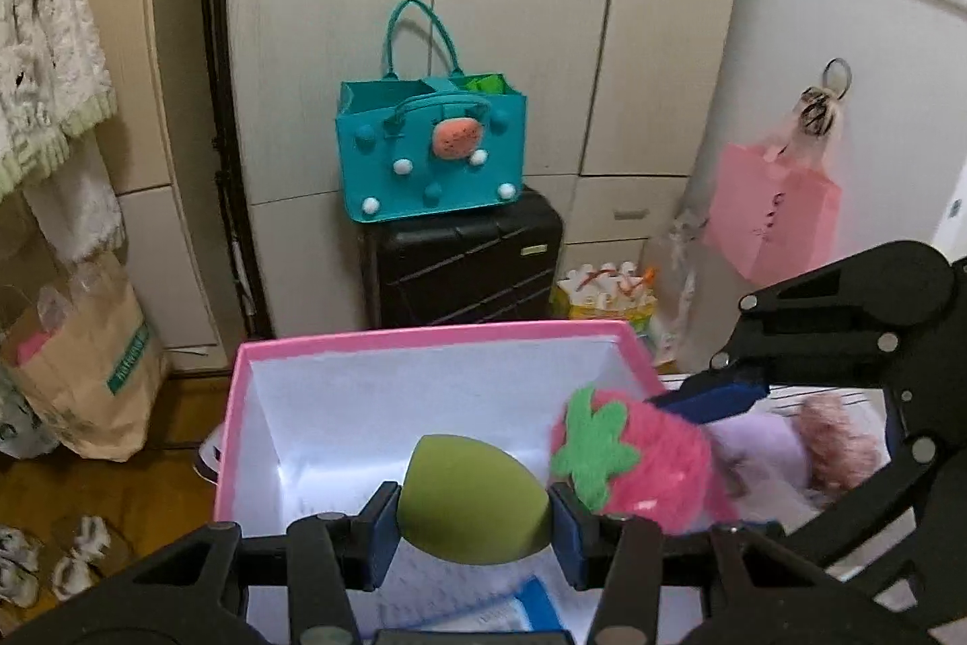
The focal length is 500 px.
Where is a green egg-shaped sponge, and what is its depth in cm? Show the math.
Position in the image: (470, 503)
Endpoints: (462, 564), (494, 446)
Size in pixels = √((494 − 462)² + (564 − 446)²) = 122 px
True size ≈ 3.7 cm
Depth = focal length × true size ÷ size in pixels = 500 × 3.7 ÷ 122 = 15.2 cm
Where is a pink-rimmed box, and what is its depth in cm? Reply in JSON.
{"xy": [437, 334], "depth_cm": 25.0}
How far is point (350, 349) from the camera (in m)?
0.244
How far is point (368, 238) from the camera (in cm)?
81.2
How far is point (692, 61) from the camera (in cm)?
89.1
